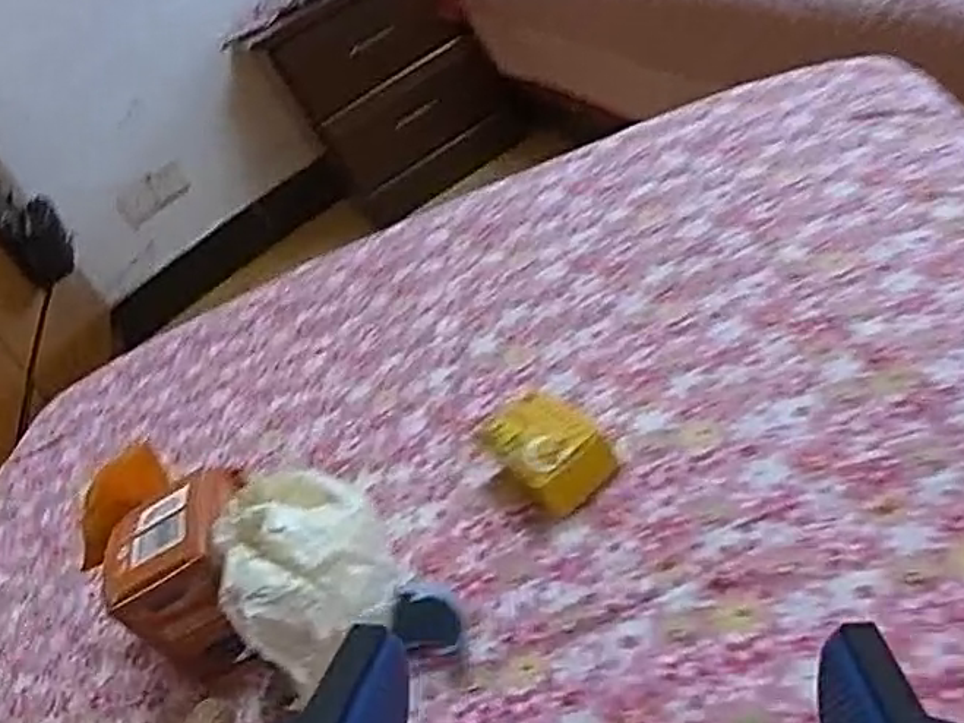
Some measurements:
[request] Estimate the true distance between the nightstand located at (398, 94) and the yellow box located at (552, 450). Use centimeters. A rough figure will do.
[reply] 171 centimeters
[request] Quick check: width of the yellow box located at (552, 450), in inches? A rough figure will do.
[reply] 1 inch
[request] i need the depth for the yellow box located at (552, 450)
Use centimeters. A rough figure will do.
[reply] 27 centimeters
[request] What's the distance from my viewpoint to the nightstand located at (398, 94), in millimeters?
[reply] 1774 millimeters
